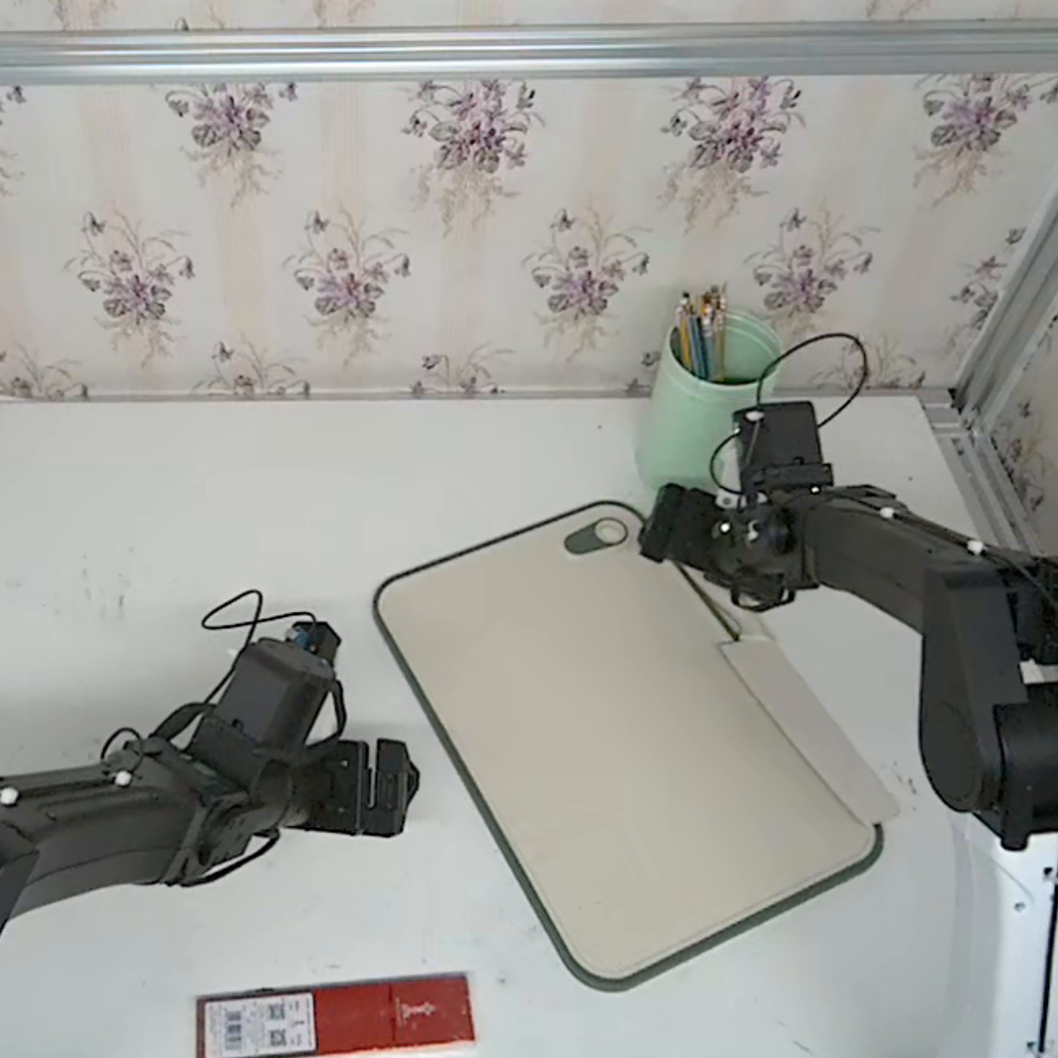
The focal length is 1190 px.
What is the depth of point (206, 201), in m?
1.107
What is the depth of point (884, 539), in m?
0.713
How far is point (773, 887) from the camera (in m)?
0.897
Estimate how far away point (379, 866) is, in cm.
92.2
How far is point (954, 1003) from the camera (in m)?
0.657
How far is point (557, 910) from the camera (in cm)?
88.5
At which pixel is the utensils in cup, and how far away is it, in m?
(701, 320), 1.049 m
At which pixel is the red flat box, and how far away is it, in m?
(304, 1021), 0.823 m
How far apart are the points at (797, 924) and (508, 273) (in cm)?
63.5
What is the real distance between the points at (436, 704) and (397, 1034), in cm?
26.3
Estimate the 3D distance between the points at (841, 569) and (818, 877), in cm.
28.0
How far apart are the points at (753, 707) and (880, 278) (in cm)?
47.4
